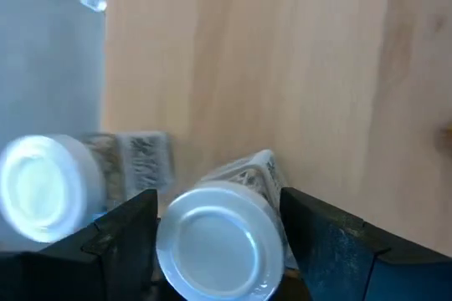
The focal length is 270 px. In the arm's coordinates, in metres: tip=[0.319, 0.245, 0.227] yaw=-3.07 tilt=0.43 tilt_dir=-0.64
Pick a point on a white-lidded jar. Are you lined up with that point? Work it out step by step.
White-lidded jar: at (214, 242)
Where the gripper would land: (221, 200)
Offset right in the image ≈ 0.004 m
Offset up in the image ≈ -0.008 m
Image right, in the arm's axes = (cos(yaw), sin(yaw)) = (cos(-3.07), sin(-3.07)) = (-0.997, -0.072)
Image up, in the arm's axes = (-sin(yaw), cos(yaw)) = (0.072, -0.997)
Move = offset right · image right + offset up · image up = 0.004 · (-0.997, -0.072) + (-0.008) · (0.072, -0.997) = (-0.005, 0.008) m
Goal = tip + move = (0.319, 0.245) + (-0.005, 0.008) = (0.314, 0.253) m
Distance to move = √((-0.005)² + 0.008²) = 0.009 m
Lined up (within 0.02 m)? 0.009 < 0.02, so yes
